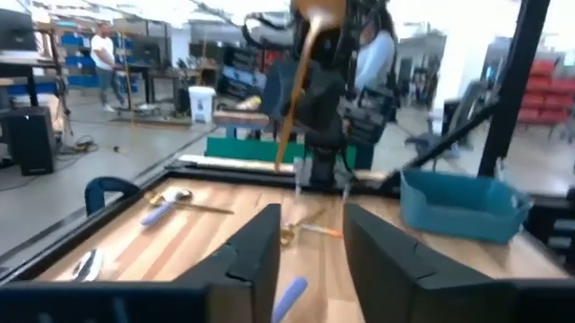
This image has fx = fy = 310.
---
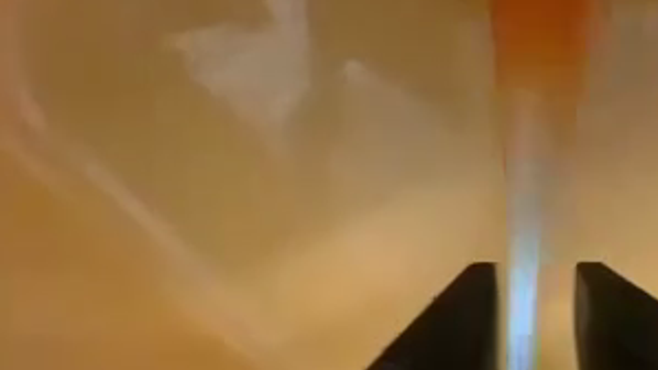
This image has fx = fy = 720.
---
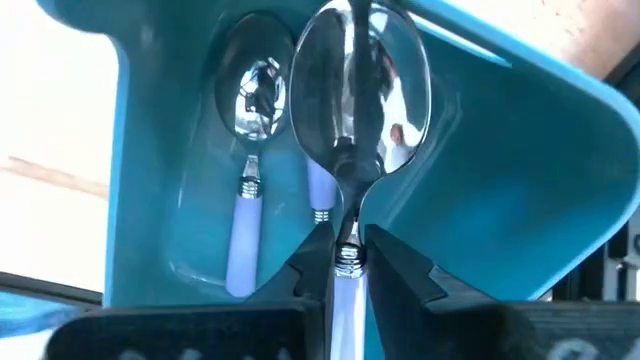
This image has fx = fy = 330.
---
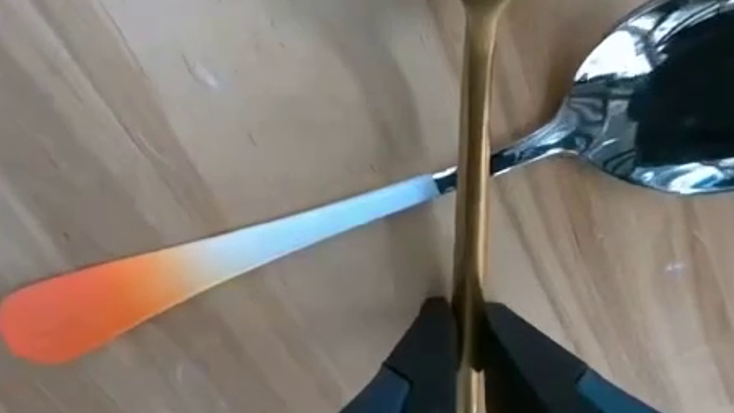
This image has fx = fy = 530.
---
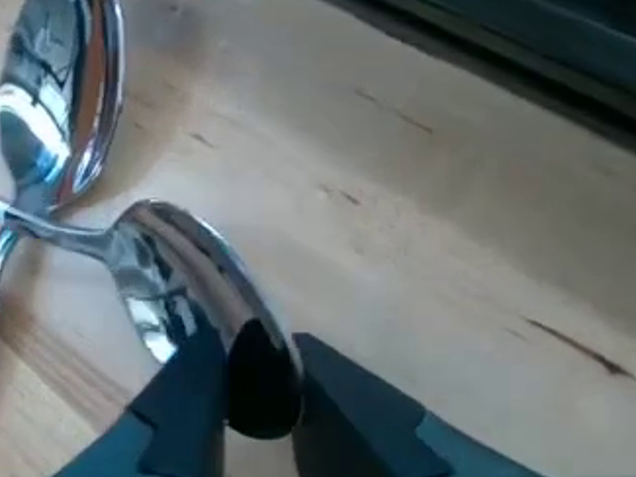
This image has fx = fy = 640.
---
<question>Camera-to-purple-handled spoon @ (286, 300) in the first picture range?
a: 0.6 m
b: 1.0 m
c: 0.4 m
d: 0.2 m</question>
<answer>c</answer>
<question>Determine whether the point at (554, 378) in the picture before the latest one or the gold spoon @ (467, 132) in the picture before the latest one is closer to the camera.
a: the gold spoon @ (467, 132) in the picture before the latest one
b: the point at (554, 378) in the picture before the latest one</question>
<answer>b</answer>
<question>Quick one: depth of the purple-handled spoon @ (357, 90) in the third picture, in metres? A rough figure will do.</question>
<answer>0.1 m</answer>
